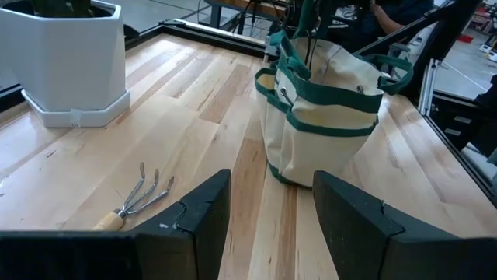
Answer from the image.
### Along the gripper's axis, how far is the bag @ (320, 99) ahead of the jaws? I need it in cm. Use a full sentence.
Along the tool axis, the bag @ (320, 99) sits beyond the tool tip by 14.9 cm.

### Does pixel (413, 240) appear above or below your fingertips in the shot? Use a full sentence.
In the shot, pixel (413, 240) is below the fingertips.

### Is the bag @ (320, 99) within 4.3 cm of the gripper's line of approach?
no

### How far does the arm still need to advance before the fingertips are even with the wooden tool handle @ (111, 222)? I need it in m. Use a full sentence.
The axial distance from the jaws to the wooden tool handle @ (111, 222) is 0.093 m.

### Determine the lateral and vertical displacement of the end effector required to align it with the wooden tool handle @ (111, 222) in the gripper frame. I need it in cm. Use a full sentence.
To line the gripper up with the wooden tool handle @ (111, 222) in its own frame, it should move 13.7 cm left and 9.2 cm down.

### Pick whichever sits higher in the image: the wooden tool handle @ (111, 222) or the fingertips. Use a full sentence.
The fingertips are higher in the image.

